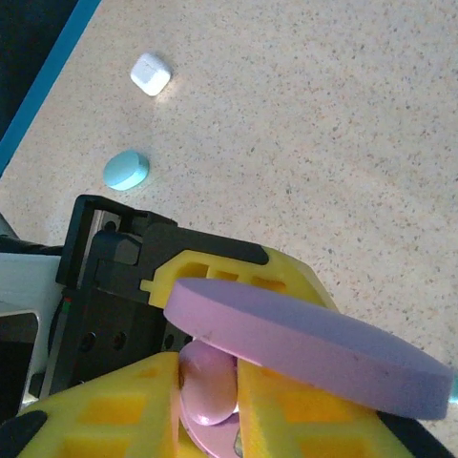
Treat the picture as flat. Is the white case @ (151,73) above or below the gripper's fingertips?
In the picture, the white case @ (151,73) is above the gripper's fingertips.
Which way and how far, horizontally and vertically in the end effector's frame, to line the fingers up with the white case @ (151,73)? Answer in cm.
The gripper should go 6.9 cm left and 4.5 cm up.
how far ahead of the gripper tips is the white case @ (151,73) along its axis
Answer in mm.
Roughly 439 mm.
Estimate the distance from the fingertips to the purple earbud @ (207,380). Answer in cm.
Something like 0.2 cm.
